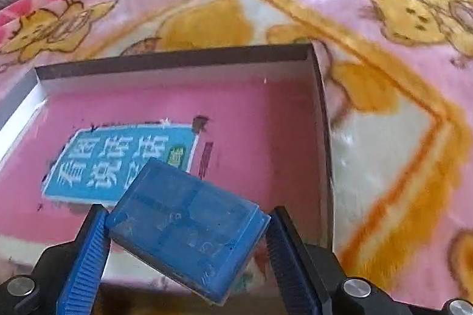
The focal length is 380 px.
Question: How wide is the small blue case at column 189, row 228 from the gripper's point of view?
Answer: approximately 2.9 centimetres

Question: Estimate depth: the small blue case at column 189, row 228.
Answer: approximately 10.0 centimetres

